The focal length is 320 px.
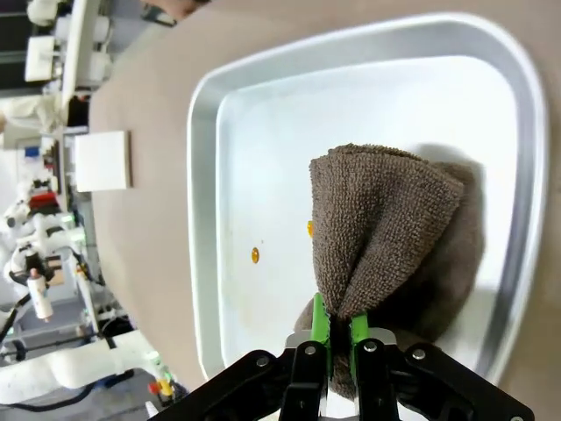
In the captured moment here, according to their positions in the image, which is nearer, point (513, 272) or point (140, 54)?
point (513, 272)

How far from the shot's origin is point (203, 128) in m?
0.302

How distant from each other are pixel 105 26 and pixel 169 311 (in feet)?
15.407

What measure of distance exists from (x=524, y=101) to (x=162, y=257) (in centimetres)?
47.0

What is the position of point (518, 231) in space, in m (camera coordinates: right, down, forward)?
(0.118, 0.006, 0.124)

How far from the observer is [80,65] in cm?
135.6

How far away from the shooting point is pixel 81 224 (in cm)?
199.0

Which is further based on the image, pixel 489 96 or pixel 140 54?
pixel 140 54

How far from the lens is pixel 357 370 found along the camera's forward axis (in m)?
0.088

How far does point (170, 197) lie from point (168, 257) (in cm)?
9.0

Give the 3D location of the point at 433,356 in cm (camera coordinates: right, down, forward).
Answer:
(5.1, 4.4, 8.8)

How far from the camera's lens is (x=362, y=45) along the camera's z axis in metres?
0.167

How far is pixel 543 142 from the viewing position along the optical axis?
0.099m

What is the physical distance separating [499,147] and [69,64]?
1926mm

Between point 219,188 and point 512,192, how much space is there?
25.5 cm

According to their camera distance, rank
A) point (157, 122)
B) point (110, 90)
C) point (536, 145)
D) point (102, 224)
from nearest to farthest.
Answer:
point (536, 145)
point (157, 122)
point (110, 90)
point (102, 224)

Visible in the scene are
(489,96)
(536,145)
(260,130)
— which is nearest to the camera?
(536,145)

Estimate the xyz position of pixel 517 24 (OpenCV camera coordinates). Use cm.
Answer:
(12.2, -9.9, 10.5)

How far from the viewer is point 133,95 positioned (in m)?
0.495

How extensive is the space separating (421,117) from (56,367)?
941 mm

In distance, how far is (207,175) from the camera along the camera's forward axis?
31.4 cm

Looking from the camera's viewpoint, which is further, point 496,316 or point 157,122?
point 157,122

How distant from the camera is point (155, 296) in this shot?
521 mm
